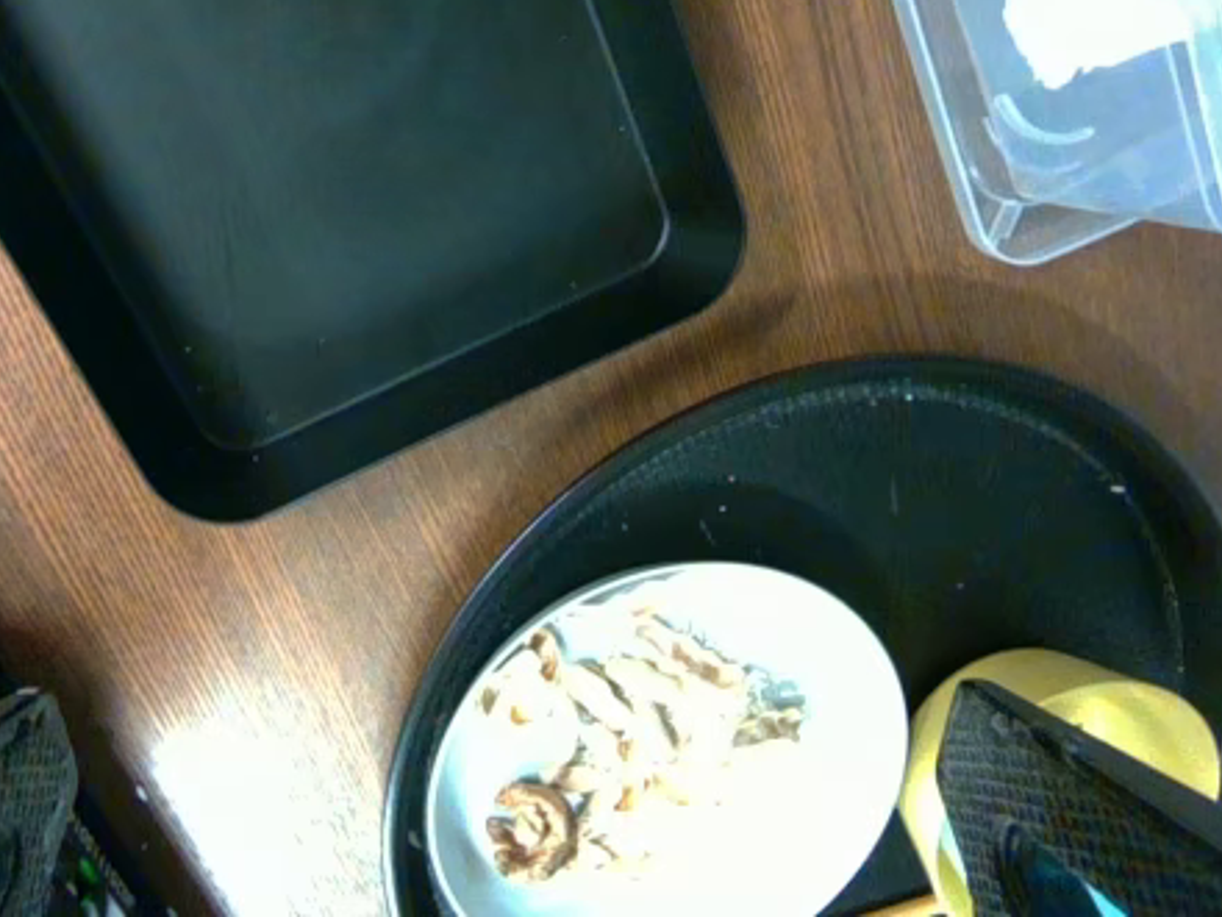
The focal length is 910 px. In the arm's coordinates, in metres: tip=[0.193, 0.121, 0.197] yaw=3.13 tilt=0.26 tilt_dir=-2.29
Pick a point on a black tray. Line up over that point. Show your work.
Black tray: at (329, 134)
Going straight down, the gripper lands at: (400, 358)
Offset right in the picture ≈ -0.020 m
Offset up in the picture ≈ 0.071 m
Picture right, in the arm's axes = (cos(yaw), sin(yaw)) = (cos(3.13), sin(3.13)) = (-1.000, 0.012)
Picture up, in the arm's axes = (-sin(yaw), cos(yaw)) = (-0.012, -1.000)
Move = offset right × picture right + offset up × picture up = -0.020 × (-1.000, 0.012) + 0.071 × (-0.012, -1.000) = (0.019, -0.071) m
Goal = tip + move = (0.193, 0.121) + (0.019, -0.071) = (0.212, 0.050) m
Distance to move = √(0.019² + (-0.071)²) = 0.073 m
Lined up to begin with (within 0.02 m)? 0.073 ≥ 0.02, so no
